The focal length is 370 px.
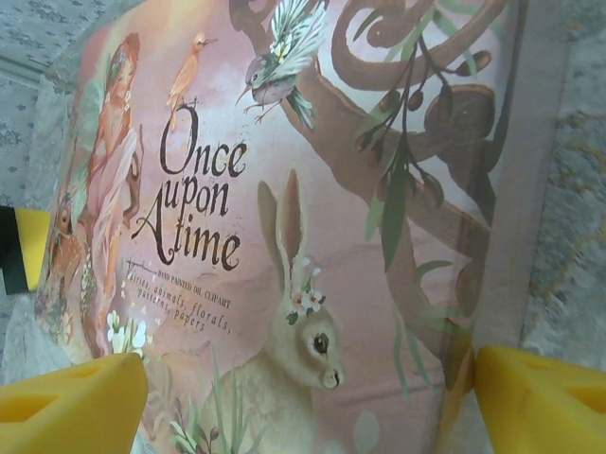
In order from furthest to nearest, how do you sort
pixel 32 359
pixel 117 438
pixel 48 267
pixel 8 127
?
pixel 8 127, pixel 32 359, pixel 48 267, pixel 117 438

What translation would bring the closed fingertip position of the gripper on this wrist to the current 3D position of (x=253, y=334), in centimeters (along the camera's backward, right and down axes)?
(-1.4, -1.6, -0.4)

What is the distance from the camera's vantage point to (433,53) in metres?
0.083

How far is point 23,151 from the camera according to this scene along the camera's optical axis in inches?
25.71

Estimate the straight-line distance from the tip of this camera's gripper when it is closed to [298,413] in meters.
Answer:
0.013

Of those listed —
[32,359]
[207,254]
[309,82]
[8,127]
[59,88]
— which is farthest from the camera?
[8,127]

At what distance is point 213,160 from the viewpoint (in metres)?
0.130

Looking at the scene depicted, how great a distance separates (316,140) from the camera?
101 millimetres

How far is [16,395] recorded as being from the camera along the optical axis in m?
0.071

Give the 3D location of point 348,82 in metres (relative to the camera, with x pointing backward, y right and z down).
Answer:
(-0.096, 0.011, -0.038)

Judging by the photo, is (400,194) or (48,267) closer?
(400,194)

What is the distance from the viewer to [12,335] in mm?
557

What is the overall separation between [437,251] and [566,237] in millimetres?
79

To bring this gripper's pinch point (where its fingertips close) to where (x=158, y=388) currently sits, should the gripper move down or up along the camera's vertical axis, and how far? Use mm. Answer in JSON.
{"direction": "down", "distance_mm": 24}

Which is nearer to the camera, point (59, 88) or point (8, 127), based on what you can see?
point (59, 88)

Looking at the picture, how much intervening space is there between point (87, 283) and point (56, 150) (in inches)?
17.09

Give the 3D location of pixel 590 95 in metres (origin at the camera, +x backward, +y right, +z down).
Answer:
(-0.126, 0.098, -0.045)

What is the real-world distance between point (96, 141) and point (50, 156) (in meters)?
0.421

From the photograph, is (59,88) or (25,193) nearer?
(59,88)

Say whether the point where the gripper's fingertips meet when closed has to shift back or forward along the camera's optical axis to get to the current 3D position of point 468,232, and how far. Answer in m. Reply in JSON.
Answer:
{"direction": "back", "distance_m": 0.018}

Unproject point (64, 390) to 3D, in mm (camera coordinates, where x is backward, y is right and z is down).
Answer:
(-72, -47, 32)

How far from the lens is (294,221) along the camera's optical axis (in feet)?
0.338

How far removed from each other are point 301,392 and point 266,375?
1.3 cm

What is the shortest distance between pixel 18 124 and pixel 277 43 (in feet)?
2.435

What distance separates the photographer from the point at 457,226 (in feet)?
0.250

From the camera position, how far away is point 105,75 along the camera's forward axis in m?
0.210

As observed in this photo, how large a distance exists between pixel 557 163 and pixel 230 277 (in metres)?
0.121
